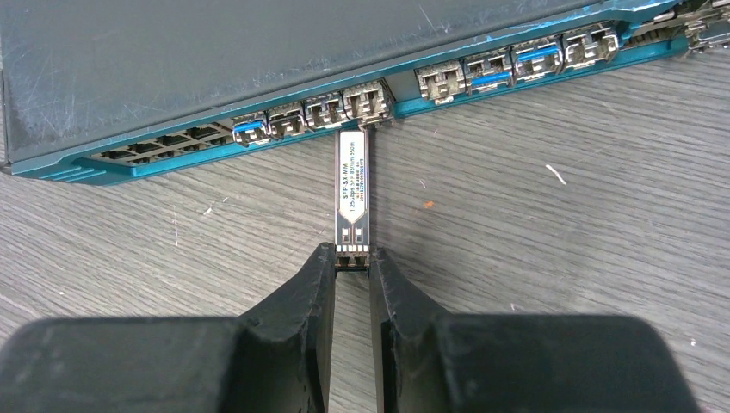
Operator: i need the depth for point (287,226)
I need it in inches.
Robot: Its depth is about 6.4 inches.
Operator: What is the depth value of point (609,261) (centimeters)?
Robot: I'd estimate 13.0 centimeters.
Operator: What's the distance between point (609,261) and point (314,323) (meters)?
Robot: Somewhere around 0.112 meters.
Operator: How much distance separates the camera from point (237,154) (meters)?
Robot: Somewhere near 0.168 meters.
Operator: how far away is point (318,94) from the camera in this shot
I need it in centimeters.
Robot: I'd say 12.3 centimeters.
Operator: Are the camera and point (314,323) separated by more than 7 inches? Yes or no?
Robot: No.
